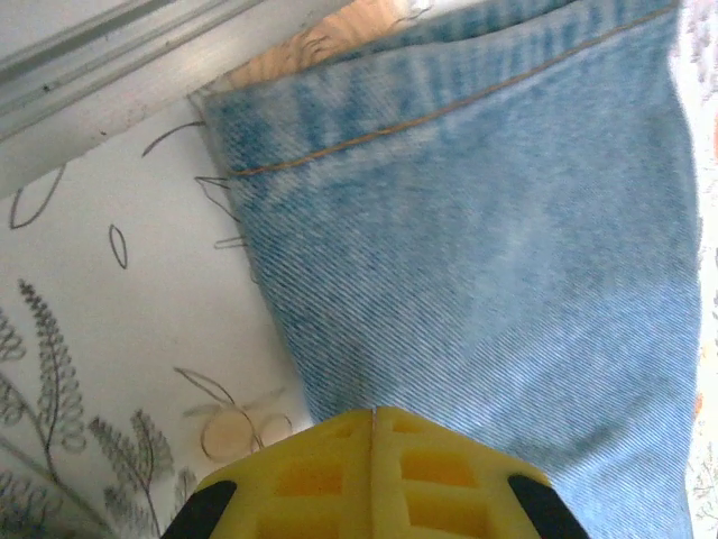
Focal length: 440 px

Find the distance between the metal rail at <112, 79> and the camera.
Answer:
Its depth is about 0.070 metres.
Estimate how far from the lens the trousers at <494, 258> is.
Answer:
Somewhere near 0.124 metres.
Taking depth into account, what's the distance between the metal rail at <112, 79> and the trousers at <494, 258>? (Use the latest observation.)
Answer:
roughly 0.099 metres
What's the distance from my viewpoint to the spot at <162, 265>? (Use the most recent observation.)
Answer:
0.077 metres from the camera.
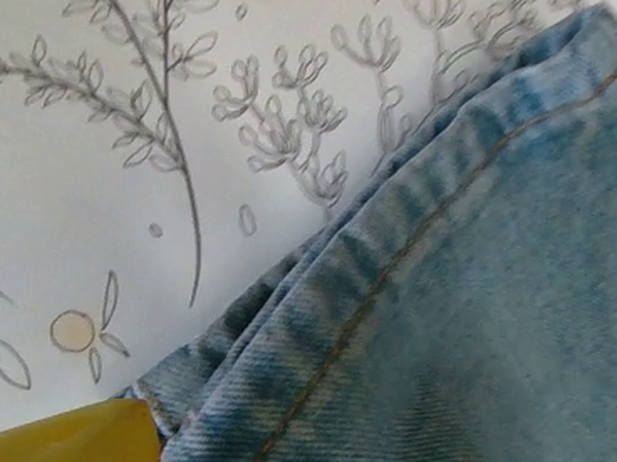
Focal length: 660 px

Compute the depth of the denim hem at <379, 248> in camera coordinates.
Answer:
0.134 metres or so.
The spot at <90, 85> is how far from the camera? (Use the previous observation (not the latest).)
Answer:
Approximately 0.068 metres.
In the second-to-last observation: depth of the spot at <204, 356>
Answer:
About 0.084 metres.
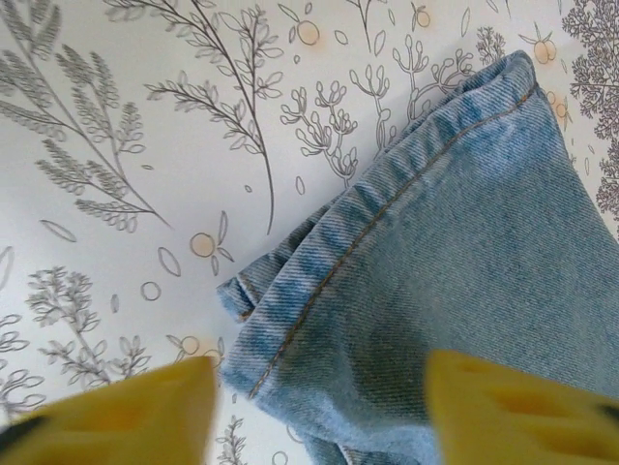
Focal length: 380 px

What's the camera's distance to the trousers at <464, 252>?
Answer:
That's 0.149 metres.
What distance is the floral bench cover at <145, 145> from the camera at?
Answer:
0.125 metres or so.
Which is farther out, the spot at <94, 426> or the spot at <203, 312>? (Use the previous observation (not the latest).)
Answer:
My answer is the spot at <203, 312>.
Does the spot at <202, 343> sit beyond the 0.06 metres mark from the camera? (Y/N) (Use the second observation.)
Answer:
Y
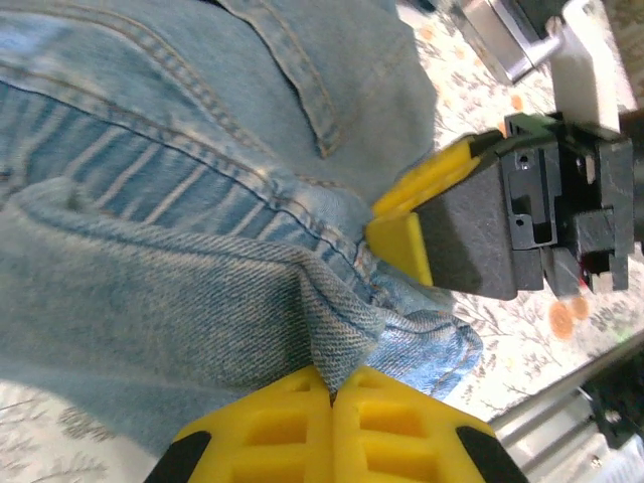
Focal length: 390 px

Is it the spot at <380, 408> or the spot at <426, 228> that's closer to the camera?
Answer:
the spot at <380, 408>
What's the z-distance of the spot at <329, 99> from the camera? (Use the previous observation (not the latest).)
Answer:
It's 0.147 metres away.
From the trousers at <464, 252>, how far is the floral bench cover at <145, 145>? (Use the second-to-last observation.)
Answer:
Best guess: 0.124 metres.
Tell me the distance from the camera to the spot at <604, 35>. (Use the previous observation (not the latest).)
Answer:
About 0.201 metres.
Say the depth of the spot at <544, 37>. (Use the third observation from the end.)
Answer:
That's 0.161 metres.
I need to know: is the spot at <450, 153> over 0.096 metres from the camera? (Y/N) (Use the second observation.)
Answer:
Y
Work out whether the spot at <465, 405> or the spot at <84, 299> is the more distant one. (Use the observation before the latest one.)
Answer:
The spot at <84, 299> is more distant.
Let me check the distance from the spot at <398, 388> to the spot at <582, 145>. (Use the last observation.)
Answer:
Roughly 0.119 metres.
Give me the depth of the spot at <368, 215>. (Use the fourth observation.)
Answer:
Close to 0.201 metres.
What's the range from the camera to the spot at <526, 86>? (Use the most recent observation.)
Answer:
That's 0.468 metres.
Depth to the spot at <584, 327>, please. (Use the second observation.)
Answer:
Around 0.161 metres.
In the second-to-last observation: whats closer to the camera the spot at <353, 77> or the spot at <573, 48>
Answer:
The spot at <353, 77> is closest.
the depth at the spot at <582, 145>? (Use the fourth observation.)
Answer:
Somewhere near 0.140 metres.
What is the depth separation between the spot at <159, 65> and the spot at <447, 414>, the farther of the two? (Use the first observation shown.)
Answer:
by 0.040 metres
